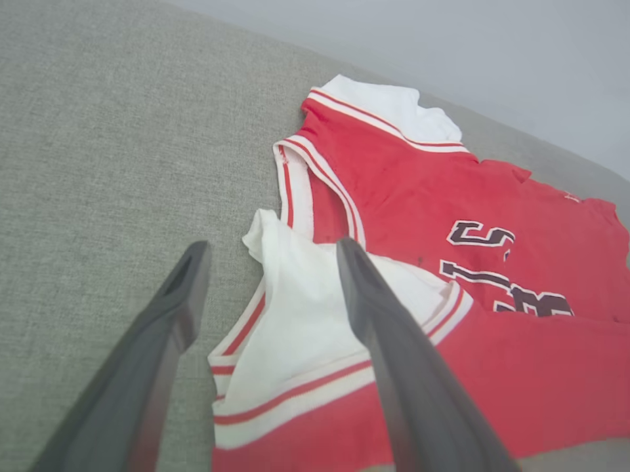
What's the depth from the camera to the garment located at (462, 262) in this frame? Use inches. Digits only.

10.0

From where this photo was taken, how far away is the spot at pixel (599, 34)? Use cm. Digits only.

50.2

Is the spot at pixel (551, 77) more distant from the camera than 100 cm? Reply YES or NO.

NO

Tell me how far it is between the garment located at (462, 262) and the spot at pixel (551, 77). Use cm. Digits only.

52.6

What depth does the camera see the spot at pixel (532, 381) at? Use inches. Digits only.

8.8

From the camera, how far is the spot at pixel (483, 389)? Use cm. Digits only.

20.3

